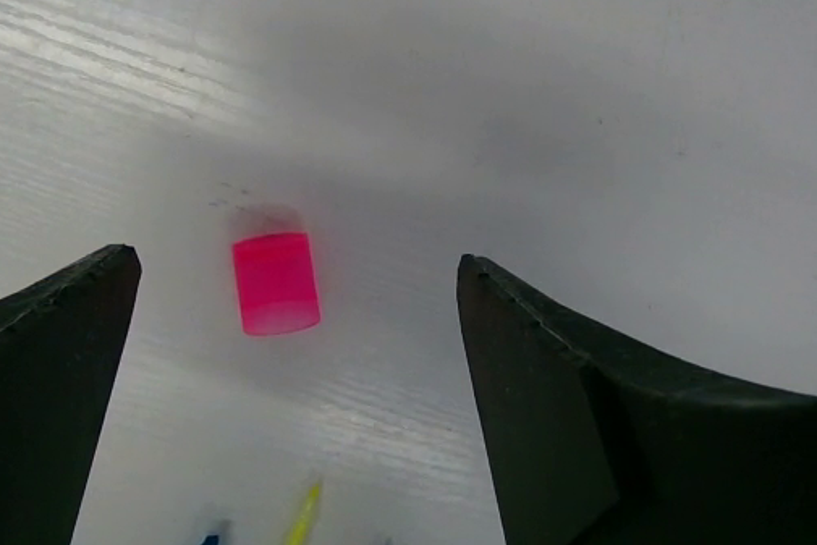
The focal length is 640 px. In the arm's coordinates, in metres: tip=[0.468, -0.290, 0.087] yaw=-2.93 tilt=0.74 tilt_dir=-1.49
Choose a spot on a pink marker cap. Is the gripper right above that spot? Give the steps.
Pink marker cap: at (277, 290)
Spot straight below the gripper: (277, 214)
Offset right in the image ≈ -0.001 m
Offset up in the image ≈ -0.023 m
Image right, in the arm's axes = (cos(yaw), sin(yaw)) = (cos(-2.93), sin(-2.93)) = (-0.978, -0.210)
Image up, in the arm's axes = (-sin(yaw), cos(yaw)) = (0.210, -0.978)
Move = offset right × image right + offset up × image up = -0.001 × (-0.978, -0.210) + (-0.023) × (0.210, -0.978) = (-0.004, 0.023) m
Goal = tip + move = (0.468, -0.290) + (-0.004, 0.023) = (0.464, -0.267) m
Length of the move = √((-0.004)² + 0.023²) = 0.023 m
Lined up (within 0.02 m)? 0.023 ≥ 0.02, so no
